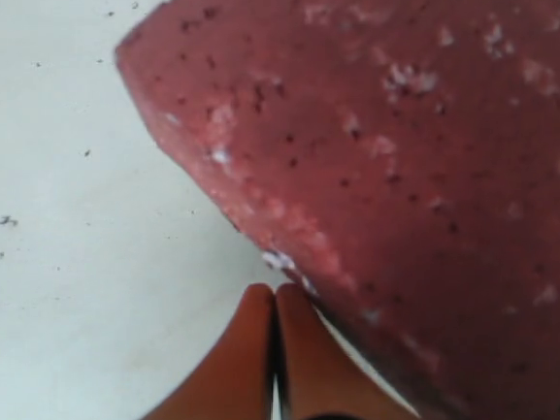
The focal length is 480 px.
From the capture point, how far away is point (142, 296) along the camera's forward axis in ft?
0.552

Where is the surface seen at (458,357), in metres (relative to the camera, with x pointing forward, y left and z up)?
(0.082, -0.030, -0.025)

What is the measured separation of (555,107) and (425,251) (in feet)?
0.105

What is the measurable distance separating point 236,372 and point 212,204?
10.3cm

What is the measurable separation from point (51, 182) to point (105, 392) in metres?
0.074

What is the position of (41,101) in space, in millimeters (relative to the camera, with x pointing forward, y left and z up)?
(171, 86, 39)

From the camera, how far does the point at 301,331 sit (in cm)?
9.2

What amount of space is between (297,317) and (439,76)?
0.053 meters

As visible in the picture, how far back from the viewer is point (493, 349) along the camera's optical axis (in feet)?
0.265

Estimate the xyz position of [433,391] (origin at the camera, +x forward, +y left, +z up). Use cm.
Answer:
(8.5, -2.7, -3.1)

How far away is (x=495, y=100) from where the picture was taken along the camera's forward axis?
0.080 metres

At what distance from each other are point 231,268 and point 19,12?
12.3cm

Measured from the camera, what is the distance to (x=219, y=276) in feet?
0.568

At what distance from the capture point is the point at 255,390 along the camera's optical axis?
0.073 m

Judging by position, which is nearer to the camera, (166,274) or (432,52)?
(432,52)

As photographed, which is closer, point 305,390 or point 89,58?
point 305,390

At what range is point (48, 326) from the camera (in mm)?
162

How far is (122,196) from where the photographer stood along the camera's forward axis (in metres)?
0.172

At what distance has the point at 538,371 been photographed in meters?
0.081

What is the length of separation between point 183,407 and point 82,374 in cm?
11.1

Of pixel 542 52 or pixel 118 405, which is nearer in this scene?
pixel 542 52
